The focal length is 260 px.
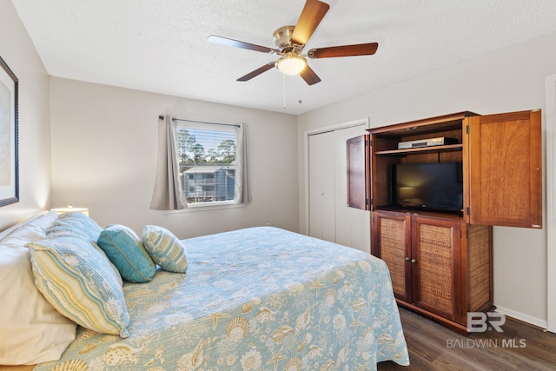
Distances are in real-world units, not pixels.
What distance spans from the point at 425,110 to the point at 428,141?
27.9 inches

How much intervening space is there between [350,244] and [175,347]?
3.34m

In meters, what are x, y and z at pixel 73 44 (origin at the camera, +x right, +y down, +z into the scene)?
(-1.77, -1.22, 2.26)

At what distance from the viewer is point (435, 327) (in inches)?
92.1

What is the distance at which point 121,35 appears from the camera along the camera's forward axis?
2113 millimetres

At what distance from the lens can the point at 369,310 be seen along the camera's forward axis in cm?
176

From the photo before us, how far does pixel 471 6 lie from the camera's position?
5.98 ft

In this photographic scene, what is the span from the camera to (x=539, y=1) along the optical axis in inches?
69.3

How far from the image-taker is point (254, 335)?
4.30 feet

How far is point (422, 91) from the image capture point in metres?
3.05

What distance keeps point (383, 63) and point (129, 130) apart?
311 centimetres

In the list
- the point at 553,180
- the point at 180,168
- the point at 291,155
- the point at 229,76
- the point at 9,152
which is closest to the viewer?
the point at 9,152

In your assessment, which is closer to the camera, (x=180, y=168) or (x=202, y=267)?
(x=202, y=267)

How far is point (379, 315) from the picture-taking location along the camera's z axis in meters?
1.81

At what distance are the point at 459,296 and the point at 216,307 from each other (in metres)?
2.11

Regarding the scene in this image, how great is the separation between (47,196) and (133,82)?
1552 millimetres

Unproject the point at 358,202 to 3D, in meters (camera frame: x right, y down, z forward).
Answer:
(0.98, 0.21, 3.18)

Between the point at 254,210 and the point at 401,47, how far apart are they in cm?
303

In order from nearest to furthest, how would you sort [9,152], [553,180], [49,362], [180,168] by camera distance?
1. [49,362]
2. [9,152]
3. [553,180]
4. [180,168]

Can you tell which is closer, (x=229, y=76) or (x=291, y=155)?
(x=229, y=76)

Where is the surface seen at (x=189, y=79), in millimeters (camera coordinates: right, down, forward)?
(-1024, -1231, 3037)

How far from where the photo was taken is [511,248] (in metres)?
2.45

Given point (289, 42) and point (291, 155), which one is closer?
point (289, 42)
